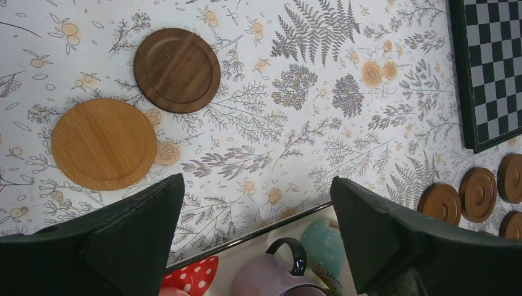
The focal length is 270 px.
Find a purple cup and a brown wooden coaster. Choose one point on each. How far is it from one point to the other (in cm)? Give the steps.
Purple cup: pixel (267, 277), depth: about 27.6 cm
Brown wooden coaster: pixel (176, 63), depth: about 28.1 cm
Difference in the image plane: about 24.6 cm
Depth difference = 28.1 - 27.6 = 0.5 cm
Total distance = sqrt(difference in the image plane^2 + depth difference^2) = sqrt(24.6^2 + 0.5^2) = 24.6 cm
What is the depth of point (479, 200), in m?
0.523
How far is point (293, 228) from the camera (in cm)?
35.0
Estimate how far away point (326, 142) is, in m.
0.372
